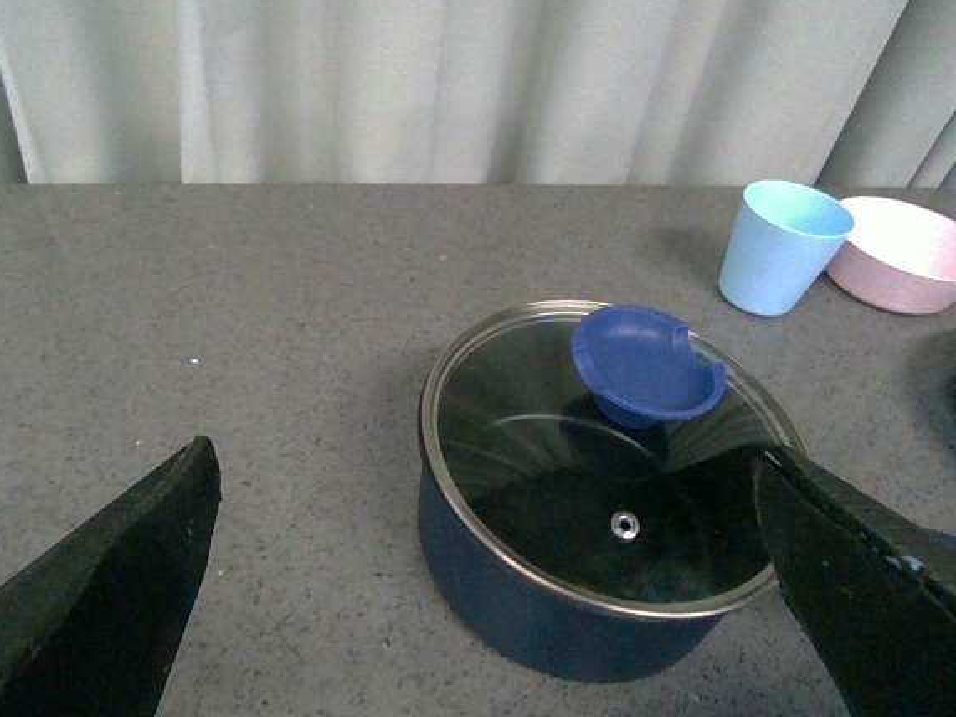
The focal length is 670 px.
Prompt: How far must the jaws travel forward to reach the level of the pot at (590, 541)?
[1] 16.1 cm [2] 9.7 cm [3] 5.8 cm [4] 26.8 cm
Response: [1] 16.1 cm

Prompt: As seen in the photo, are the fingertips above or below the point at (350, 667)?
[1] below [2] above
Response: [2] above

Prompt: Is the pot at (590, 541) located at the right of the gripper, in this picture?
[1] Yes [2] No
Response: [1] Yes

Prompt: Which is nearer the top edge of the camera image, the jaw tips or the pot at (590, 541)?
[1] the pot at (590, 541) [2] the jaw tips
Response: [2] the jaw tips

